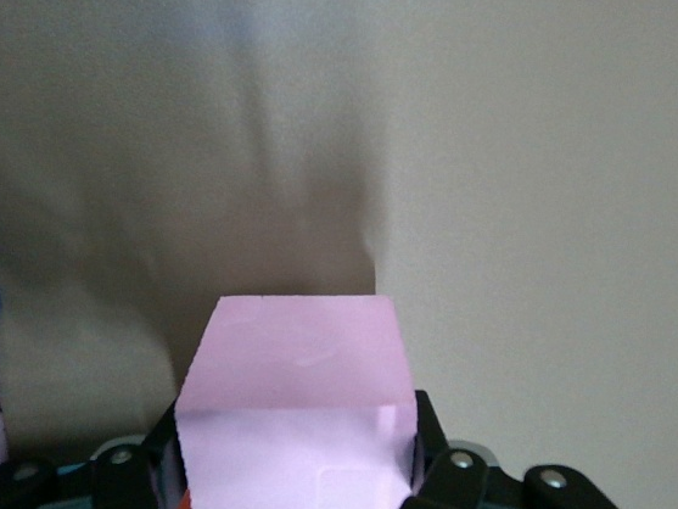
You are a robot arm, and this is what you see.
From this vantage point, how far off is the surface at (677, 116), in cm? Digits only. 19.1
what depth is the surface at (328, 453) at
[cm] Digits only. 12.3
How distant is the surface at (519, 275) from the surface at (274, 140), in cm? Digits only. 11.7
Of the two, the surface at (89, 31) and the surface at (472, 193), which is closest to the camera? surface at (89, 31)
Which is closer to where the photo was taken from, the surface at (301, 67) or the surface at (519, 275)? surface at (301, 67)
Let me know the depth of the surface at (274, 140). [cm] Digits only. 15.9
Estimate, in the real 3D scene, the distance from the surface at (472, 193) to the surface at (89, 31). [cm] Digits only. 14.0
